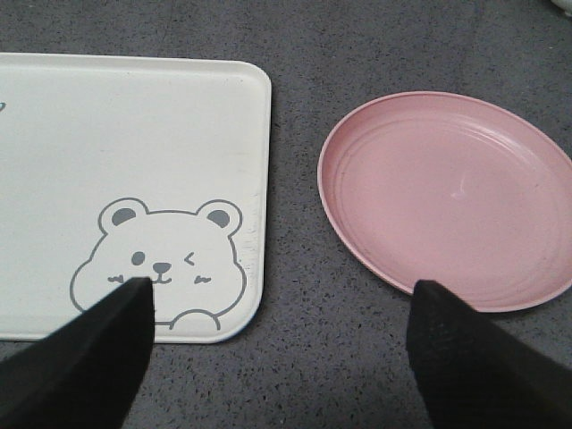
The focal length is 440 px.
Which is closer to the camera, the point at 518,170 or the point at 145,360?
the point at 145,360

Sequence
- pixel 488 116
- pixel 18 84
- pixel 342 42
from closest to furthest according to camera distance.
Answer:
pixel 488 116, pixel 18 84, pixel 342 42

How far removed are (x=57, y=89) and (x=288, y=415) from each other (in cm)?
33.9

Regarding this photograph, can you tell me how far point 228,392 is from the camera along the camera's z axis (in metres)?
0.264

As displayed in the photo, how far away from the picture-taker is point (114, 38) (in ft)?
1.507

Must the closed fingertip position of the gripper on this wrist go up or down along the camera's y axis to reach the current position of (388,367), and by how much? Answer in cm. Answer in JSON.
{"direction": "down", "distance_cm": 7.3}

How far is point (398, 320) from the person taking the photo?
0.958 feet

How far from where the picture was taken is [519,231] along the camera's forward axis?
32.8 centimetres

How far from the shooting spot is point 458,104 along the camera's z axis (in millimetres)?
383

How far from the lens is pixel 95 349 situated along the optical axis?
0.083m

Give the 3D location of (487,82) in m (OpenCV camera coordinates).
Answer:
(0.197, -0.116, 0.437)

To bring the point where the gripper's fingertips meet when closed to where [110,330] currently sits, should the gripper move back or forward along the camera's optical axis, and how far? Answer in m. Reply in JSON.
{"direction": "back", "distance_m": 0.031}

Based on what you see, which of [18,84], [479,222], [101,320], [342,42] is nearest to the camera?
[101,320]

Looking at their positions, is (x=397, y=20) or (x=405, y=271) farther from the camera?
(x=397, y=20)

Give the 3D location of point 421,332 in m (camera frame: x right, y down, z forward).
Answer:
(0.034, 0.033, 0.112)

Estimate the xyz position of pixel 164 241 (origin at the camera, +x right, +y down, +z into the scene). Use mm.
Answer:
(-87, 29, 318)

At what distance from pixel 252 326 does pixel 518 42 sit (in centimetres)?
41.7

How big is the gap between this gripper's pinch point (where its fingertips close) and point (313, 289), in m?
0.186

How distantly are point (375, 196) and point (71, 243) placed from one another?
225 mm

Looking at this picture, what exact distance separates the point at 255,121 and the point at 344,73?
11.4 cm

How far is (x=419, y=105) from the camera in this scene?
385mm

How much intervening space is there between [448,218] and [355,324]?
0.112m

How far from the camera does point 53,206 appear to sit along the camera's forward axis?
1.095 feet

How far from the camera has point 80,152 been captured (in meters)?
0.364

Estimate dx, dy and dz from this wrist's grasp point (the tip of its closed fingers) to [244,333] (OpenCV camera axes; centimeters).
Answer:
(-2.6, 5.5, 16.4)

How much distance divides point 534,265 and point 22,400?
32.5cm

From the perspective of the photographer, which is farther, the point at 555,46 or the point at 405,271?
the point at 555,46
